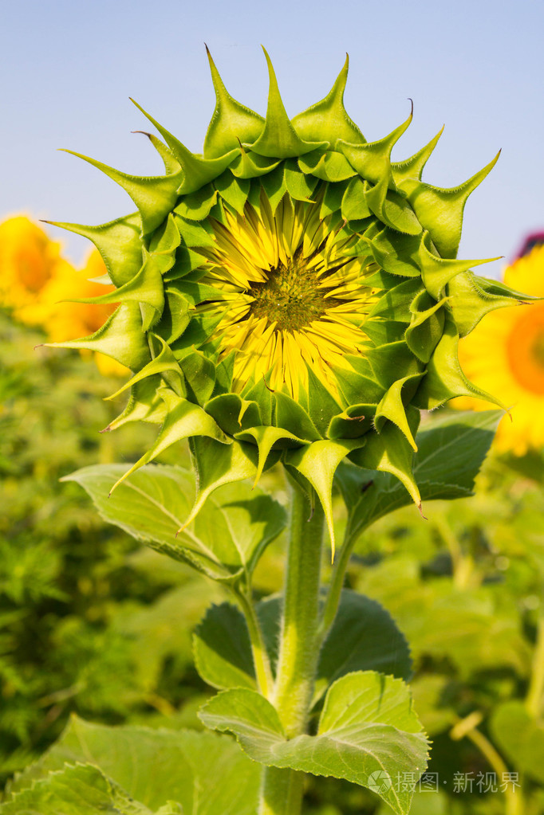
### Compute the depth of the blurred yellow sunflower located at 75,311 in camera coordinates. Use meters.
0.862 meters

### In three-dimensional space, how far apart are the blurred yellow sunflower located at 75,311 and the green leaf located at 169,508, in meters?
0.500 meters

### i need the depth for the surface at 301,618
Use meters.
0.364 meters

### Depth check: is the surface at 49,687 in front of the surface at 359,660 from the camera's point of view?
no

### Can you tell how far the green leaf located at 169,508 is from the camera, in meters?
0.389 meters

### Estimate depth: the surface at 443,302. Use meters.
0.310 meters

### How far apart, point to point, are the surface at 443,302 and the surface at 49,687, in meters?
0.479 meters

